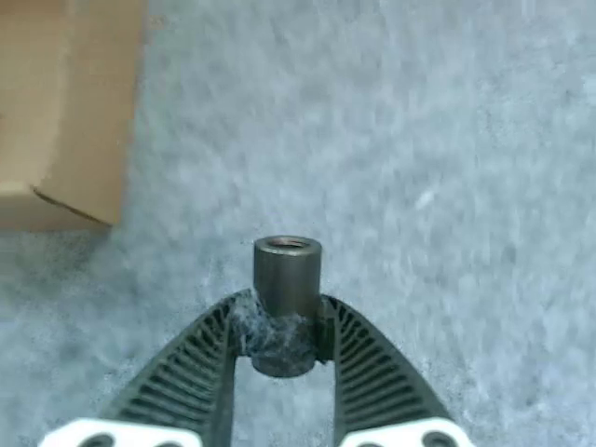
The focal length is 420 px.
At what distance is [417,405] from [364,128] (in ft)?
0.451

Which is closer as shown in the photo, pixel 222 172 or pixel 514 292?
pixel 514 292

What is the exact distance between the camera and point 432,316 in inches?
6.66

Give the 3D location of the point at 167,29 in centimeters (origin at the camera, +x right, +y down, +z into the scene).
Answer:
(-7.7, -10.6, 23.0)

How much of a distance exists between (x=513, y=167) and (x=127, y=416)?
0.549 feet

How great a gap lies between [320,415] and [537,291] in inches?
3.86

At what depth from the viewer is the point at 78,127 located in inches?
6.99

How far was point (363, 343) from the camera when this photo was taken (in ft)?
0.335

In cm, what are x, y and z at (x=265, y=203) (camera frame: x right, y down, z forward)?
(-2.0, -0.9, 19.4)

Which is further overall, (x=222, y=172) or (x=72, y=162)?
(x=222, y=172)

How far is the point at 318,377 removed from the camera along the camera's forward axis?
0.170m

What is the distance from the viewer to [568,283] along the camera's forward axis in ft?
0.536

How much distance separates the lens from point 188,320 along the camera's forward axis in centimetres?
18.6

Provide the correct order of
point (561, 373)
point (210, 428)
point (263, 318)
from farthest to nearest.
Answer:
point (561, 373) → point (263, 318) → point (210, 428)

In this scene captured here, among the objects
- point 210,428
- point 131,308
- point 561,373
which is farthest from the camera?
point 131,308

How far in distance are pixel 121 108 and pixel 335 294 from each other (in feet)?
0.456

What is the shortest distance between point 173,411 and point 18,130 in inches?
8.59

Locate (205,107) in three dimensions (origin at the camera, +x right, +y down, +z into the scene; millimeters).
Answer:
(-53, -59, 213)

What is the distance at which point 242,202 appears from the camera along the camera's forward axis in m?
0.196

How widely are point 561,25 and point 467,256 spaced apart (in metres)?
0.116

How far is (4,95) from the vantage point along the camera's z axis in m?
0.239

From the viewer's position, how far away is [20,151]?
0.227 m

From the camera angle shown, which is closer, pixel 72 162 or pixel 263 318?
pixel 263 318
